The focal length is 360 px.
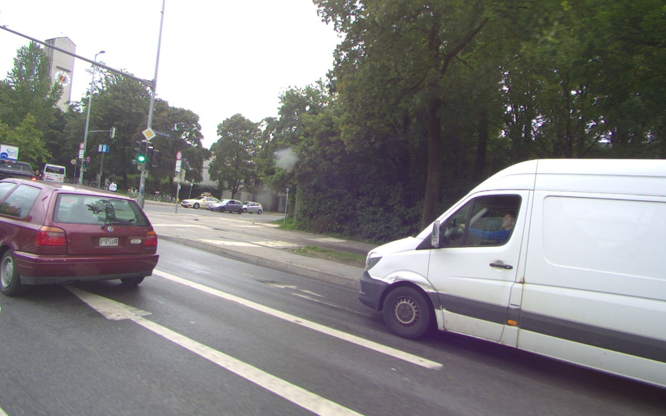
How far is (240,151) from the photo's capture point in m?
51.2

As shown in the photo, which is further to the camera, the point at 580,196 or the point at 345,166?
the point at 345,166

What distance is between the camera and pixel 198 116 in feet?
168

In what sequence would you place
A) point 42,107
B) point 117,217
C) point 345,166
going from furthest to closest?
point 42,107, point 345,166, point 117,217

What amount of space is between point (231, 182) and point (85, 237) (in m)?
47.6

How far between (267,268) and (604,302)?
23.2 feet

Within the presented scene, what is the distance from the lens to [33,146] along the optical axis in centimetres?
4015

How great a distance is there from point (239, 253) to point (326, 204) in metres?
9.43

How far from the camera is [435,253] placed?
4.83 metres

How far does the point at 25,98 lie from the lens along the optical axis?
58.0 meters

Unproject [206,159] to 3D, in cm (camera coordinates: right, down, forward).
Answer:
(-1796, -656, 5198)

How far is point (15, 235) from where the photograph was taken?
4511 millimetres

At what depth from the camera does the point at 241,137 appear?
5007 cm

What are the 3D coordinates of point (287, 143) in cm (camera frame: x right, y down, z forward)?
(-362, -496, 2897)

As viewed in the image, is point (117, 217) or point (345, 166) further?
point (345, 166)

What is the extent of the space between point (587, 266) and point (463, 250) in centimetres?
134

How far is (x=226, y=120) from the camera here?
5320cm

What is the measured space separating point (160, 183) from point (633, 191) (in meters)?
62.5

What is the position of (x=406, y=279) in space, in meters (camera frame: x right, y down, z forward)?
(1.02, 0.96, 5.00)

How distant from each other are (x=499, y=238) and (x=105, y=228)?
4973 mm

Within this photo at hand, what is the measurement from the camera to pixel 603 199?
13.1 feet

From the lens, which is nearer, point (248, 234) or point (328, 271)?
point (328, 271)

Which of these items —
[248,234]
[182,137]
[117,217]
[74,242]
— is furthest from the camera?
[182,137]
